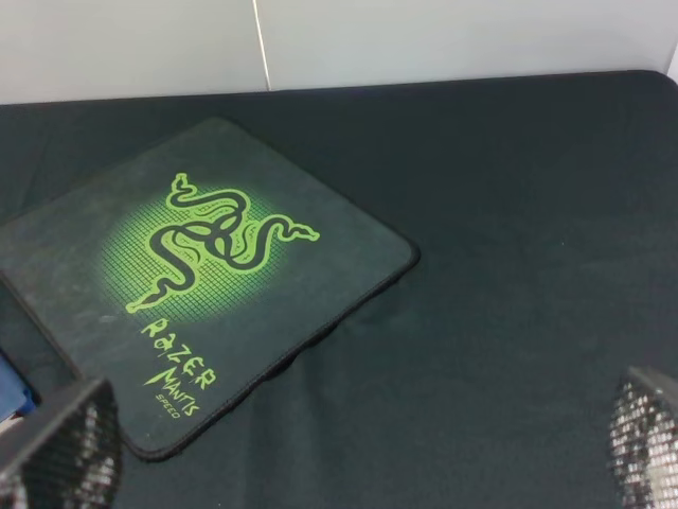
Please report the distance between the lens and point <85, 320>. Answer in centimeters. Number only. 46.7
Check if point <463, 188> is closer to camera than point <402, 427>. Nope
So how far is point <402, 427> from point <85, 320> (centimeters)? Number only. 23.9
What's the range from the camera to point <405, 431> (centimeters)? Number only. 39.6
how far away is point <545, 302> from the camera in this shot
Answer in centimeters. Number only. 45.4
